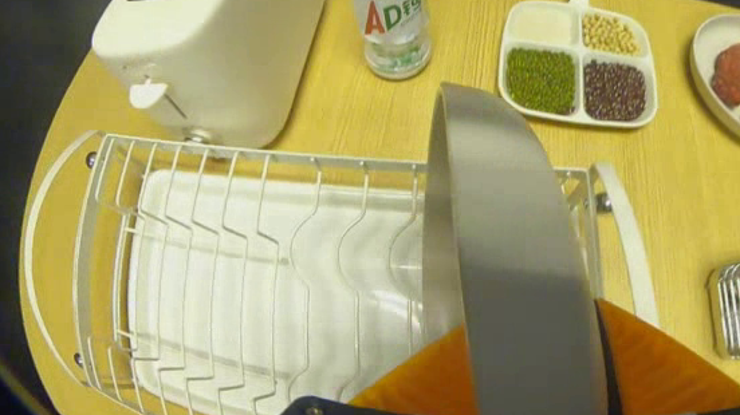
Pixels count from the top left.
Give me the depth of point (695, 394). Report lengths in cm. 7 centimetres
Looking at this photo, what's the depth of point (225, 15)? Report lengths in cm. 25 centimetres
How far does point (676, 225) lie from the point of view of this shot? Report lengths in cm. 30 centimetres
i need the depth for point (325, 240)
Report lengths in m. 0.34 metres
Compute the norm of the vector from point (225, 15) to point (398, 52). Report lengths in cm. 16 centimetres
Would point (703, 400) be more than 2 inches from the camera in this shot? yes
